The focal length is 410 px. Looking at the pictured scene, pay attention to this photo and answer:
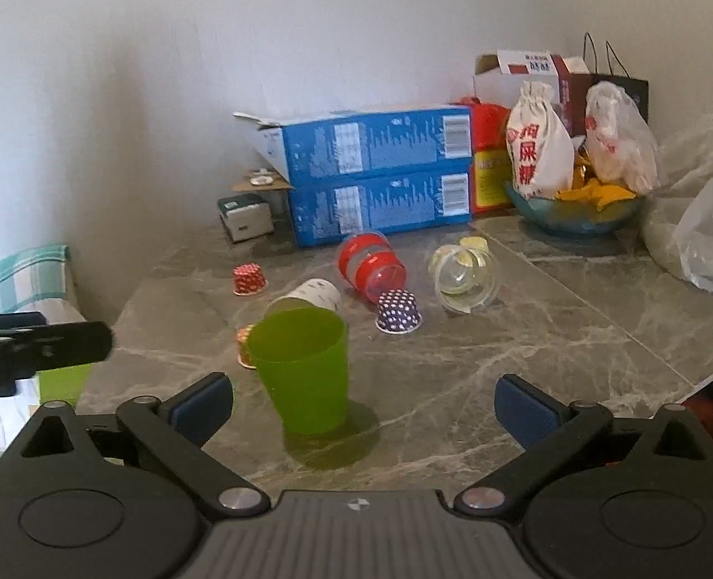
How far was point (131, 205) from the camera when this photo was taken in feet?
2.75

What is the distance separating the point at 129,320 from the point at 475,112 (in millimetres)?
662

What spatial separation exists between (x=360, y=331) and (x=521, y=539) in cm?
39.8

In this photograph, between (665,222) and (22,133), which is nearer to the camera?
(665,222)

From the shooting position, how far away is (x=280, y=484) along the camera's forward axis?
0.894 ft

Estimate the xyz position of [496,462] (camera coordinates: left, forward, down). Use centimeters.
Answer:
(-9.9, 26.4, 12.3)

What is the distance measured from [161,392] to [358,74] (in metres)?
0.76

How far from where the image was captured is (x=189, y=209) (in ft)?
2.86

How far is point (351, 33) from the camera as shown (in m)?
0.78

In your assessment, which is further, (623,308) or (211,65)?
(211,65)

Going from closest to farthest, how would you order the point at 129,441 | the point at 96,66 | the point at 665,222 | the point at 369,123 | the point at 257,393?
the point at 129,441
the point at 257,393
the point at 665,222
the point at 369,123
the point at 96,66

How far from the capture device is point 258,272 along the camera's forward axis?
56.2cm

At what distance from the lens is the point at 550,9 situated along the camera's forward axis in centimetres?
81.8

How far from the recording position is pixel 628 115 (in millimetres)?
465

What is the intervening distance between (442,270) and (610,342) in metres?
0.20

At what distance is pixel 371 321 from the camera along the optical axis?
461 millimetres

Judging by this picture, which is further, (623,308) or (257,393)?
(623,308)

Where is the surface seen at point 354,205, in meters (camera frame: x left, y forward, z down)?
(0.003, 0.673, -0.139)

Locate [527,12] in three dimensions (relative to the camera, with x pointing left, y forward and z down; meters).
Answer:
(-0.434, 0.815, -0.703)

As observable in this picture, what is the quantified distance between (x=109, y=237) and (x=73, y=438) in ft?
3.15

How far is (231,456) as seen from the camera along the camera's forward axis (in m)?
0.30

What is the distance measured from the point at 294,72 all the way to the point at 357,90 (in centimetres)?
14.5

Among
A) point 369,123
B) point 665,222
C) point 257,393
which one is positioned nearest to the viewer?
point 257,393
